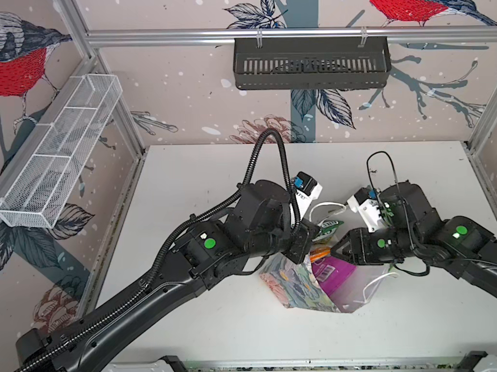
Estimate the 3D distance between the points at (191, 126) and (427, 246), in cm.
91.5
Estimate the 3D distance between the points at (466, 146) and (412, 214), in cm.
84.5
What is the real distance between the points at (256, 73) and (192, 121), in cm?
36.2
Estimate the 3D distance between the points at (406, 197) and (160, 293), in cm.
38.0
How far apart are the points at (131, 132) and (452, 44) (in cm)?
104.5
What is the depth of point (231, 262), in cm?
47.8
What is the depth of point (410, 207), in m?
0.55
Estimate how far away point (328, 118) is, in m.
1.20
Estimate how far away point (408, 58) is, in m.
1.03
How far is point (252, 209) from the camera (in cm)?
49.2
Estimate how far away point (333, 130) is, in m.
1.23
